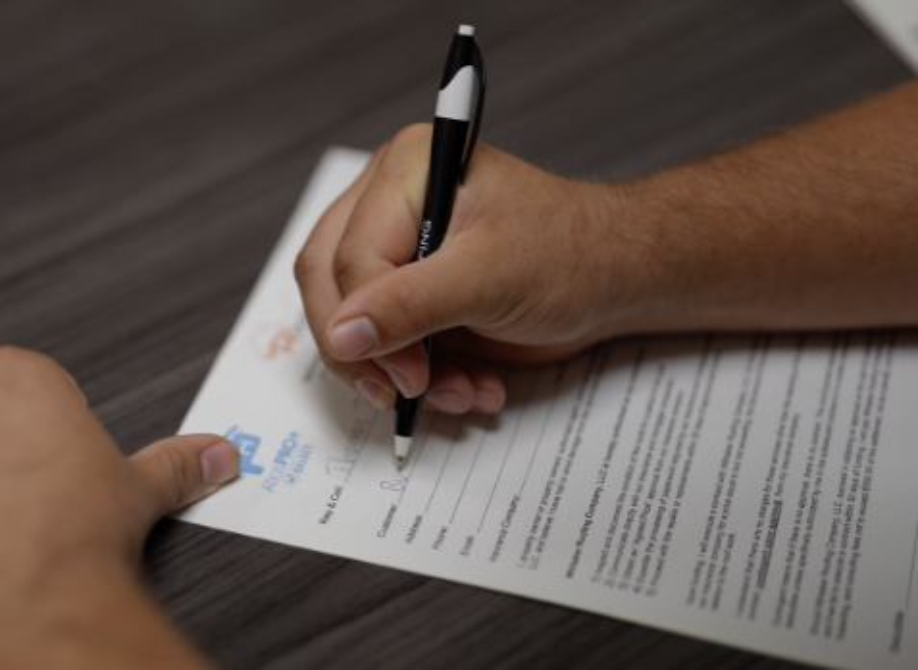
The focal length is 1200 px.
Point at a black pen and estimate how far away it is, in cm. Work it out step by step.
Pixel: (445, 183)
Opposite edges: (399, 468), (468, 25)
Apparent size = √((468 - 399)² + (468 - 25)²) = 448 px
Actual size ≈ 12.7 cm
Depth = focal length × actual size / apparent size = 1200 × 12.7 / 448 = 34.0 cm
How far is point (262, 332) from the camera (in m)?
0.386
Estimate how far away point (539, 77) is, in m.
0.456
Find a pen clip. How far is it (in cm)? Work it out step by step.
Pixel: (478, 104)
Opposite edges: (464, 181), (476, 41)
Apparent size = √((476 - 464)² + (181 - 41)²) = 141 px
Actual size ≈ 3.9 cm
Depth = focal length × actual size / apparent size = 1200 × 3.9 / 141 = 33.2 cm
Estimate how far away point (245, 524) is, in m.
0.335
